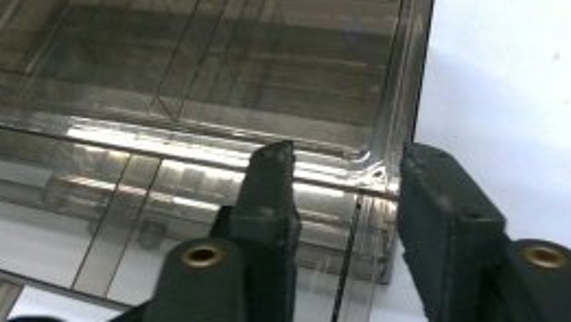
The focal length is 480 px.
distance camera the surface at 20,270
A) 37.6 cm
B) 23.8 cm

B)

Can you see whether the surface at 537,191 or the surface at 173,299 is farther from the camera?
A) the surface at 537,191
B) the surface at 173,299

A)

Is the surface at 333,178 nearer to the camera than the surface at 436,23, or the other way round?
A) the surface at 436,23
B) the surface at 333,178

B)

depth of the surface at 526,176
A) 56.6 cm
B) 21.7 cm
C) 35.0 cm

B)

Say how far the surface at 20,270 is from the surface at 532,189.
A) 24.7 cm
B) 45.1 cm
C) 13.5 cm
D) 7.4 cm

A)

What's the straight distance from the surface at 173,299 over to the surface at 333,178?
A) 7.2 cm
B) 4.7 cm
C) 3.1 cm
D) 10.9 cm

B)

The surface at 537,191 is how far from the surface at 526,176? I need it in centimeters.

0.8 cm

